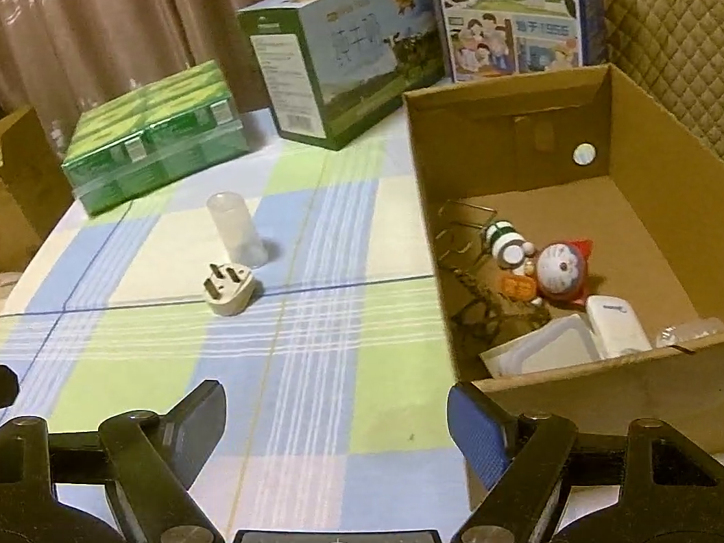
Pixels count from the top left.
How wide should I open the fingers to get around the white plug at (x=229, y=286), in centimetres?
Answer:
4.9 centimeters
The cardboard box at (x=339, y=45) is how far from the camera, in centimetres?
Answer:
61.6 centimeters
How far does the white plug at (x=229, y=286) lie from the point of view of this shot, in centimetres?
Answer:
48.8 centimeters
